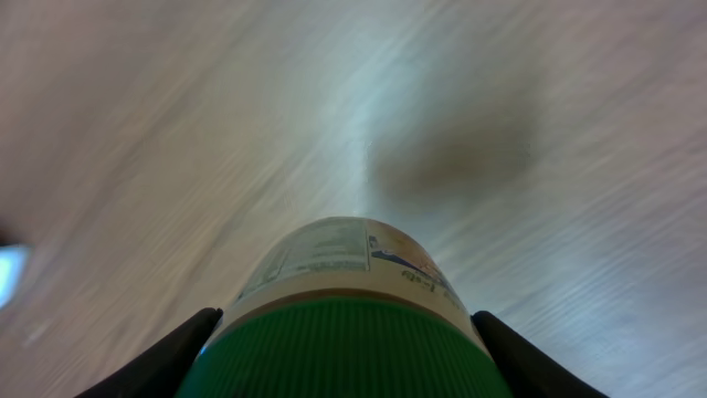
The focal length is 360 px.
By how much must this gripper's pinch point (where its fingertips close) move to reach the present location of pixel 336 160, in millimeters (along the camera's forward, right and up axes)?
(167, -10, 62)

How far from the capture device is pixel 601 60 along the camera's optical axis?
0.21 m

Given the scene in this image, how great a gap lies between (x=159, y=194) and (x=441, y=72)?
0.24 metres

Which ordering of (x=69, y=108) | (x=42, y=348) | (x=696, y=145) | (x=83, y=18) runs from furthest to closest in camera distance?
(x=42, y=348) > (x=69, y=108) > (x=83, y=18) > (x=696, y=145)

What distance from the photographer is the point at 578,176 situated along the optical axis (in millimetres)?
231

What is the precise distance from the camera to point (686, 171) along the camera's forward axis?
0.22 meters

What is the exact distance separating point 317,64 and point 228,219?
5.54 inches

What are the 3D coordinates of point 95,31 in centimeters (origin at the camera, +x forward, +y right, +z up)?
(27.7, -19.9, 13.0)

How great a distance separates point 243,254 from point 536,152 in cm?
23.2

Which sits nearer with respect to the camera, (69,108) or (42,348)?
(69,108)

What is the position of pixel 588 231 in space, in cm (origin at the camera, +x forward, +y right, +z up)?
(23.7, 15.9, -2.3)

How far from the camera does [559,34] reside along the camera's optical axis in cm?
21.6

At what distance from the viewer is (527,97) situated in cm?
22.8

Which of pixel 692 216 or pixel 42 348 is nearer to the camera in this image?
pixel 692 216

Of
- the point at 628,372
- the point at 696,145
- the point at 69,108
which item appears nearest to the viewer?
the point at 696,145

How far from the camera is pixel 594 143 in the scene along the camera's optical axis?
225 millimetres

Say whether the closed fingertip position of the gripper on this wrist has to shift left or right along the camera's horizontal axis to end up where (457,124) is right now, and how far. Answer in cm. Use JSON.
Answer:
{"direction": "right", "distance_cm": 7.2}

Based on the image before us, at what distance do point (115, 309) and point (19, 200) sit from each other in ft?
0.44

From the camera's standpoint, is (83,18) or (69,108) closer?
(83,18)

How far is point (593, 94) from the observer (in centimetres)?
22.0

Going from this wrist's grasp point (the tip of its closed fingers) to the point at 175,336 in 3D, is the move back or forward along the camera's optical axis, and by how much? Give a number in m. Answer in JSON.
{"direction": "back", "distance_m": 0.019}

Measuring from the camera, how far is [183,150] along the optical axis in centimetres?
28.5

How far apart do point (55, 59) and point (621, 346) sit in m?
0.48

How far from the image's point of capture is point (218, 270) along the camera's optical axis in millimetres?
304

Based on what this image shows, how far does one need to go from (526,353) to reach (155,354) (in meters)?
0.07

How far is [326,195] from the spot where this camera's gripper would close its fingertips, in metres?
0.18

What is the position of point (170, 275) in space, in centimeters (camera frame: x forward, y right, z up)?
(31.5, -15.9, -6.9)
